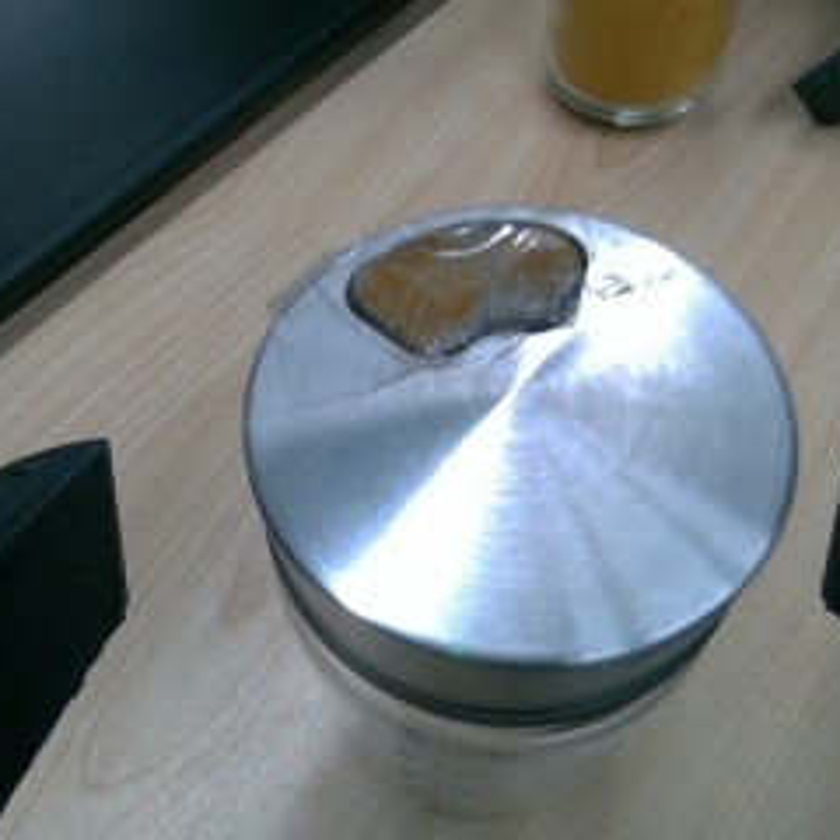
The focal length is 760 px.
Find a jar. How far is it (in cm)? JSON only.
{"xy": [631, 47], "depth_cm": 18.0}
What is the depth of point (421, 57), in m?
0.232
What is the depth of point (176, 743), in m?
0.133
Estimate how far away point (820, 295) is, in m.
0.173
